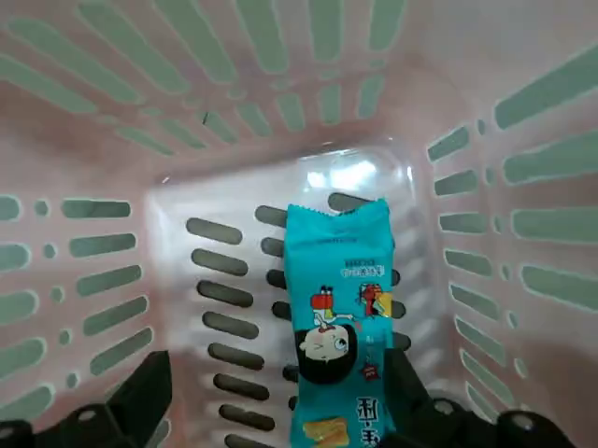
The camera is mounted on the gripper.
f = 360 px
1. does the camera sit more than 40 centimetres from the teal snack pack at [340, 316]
No.
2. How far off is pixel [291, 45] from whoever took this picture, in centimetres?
10.2 centimetres.
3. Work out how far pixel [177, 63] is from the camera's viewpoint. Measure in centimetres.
10.2 centimetres.
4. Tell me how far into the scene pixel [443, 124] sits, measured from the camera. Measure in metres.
0.147 metres.
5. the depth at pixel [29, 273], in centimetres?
12.6 centimetres.
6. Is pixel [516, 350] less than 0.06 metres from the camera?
No.
